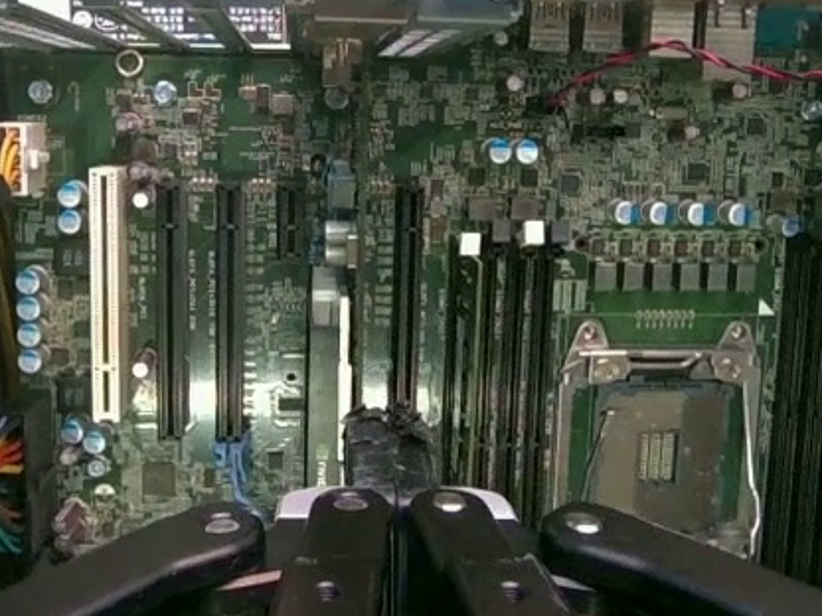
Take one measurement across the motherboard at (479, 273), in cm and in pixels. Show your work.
True size ~ 27.2 cm
Endpoints: (18, 273), (787, 273)
Size in pixels = 787 - 18 = 769 px
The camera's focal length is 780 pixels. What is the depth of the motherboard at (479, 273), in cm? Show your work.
Depth = focal length * true size / size in pixels = 780 * 27.2 / 769 = 27.6 cm
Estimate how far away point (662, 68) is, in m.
0.271
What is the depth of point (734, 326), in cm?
28.3
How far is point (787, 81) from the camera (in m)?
0.275
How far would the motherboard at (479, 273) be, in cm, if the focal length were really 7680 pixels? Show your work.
Depth = focal length * true size / size in pixels = 7680 * 27.2 / 769 = 271.6 cm
